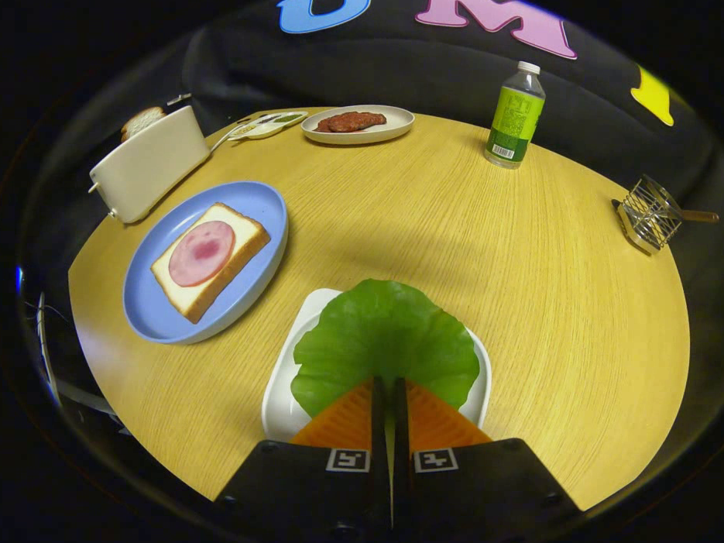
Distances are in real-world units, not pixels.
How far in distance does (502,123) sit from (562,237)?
0.193 metres

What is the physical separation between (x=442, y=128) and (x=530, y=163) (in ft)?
0.597

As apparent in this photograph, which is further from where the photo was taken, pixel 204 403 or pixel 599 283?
pixel 599 283

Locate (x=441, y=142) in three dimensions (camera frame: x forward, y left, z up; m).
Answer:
(0.355, -0.123, 0.247)

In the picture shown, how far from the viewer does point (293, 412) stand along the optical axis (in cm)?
15.0

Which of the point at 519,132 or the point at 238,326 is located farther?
the point at 519,132

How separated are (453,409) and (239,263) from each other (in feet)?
0.677

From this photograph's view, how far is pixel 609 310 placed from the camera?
160 millimetres

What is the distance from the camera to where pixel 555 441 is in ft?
0.344

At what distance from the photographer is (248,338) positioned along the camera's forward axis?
18.7 centimetres

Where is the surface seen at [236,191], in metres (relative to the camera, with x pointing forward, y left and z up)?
(0.258, 0.148, 0.107)

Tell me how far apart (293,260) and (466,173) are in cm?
25.2

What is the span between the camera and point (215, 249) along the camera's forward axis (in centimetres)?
20.7

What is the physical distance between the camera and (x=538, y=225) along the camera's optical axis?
23.3cm

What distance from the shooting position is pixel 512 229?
0.761 feet

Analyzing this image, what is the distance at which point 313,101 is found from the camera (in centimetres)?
56.5

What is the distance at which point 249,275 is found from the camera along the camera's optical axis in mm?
210

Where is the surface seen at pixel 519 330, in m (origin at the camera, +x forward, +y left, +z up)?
(0.167, -0.124, -0.053)

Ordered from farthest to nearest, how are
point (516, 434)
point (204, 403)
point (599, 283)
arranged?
point (599, 283)
point (204, 403)
point (516, 434)

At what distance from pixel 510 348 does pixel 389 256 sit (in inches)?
5.33

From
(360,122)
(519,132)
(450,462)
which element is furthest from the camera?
(360,122)

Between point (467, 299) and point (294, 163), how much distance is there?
1.034 ft

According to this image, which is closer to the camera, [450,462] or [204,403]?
[450,462]
